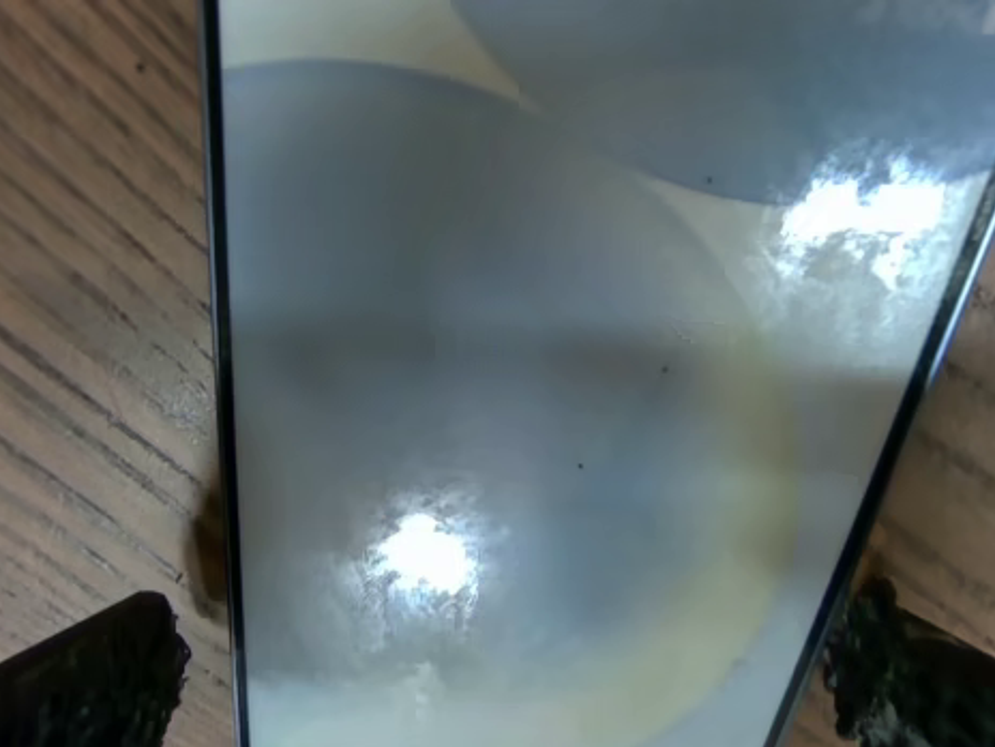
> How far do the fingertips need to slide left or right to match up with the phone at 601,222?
right 0.9 cm
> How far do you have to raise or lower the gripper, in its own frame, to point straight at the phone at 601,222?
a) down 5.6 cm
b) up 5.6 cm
b) up 5.6 cm
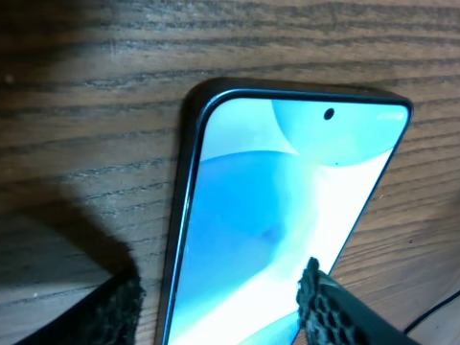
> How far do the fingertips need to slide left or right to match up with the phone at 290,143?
right 1.9 cm
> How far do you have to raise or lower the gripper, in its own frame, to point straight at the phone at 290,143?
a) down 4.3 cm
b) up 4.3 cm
b) up 4.3 cm
